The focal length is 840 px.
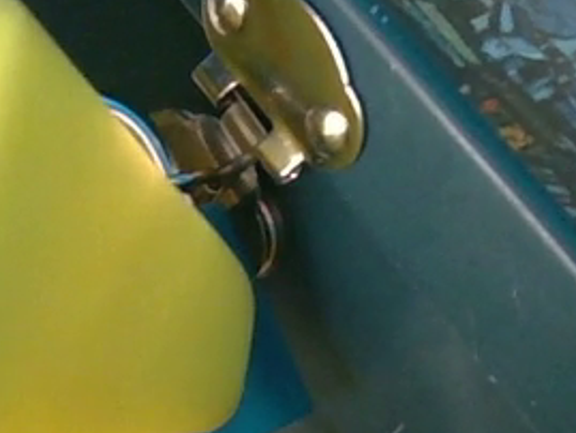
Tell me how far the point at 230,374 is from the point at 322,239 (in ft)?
0.062

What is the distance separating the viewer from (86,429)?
60 millimetres

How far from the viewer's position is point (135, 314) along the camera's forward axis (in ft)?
0.211

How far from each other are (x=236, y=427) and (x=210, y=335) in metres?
0.013

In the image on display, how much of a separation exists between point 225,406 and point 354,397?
2.2 centimetres

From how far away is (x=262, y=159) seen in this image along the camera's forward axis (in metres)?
0.084

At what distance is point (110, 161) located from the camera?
0.062 metres

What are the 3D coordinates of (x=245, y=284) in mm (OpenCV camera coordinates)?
(-4, 6, 76)

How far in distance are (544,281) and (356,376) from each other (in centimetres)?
2.8

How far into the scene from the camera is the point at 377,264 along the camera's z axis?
8.3 centimetres

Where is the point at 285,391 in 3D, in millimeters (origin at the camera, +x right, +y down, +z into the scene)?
(0, 18, 85)

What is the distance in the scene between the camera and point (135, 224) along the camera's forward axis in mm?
64

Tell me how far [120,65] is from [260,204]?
0.032 metres

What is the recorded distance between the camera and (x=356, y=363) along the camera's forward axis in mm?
90

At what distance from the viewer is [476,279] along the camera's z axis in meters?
0.074

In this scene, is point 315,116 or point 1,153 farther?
point 315,116

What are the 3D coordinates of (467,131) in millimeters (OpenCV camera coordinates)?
(15, -7, 71)

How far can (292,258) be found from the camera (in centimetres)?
9.0

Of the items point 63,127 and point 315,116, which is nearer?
point 63,127
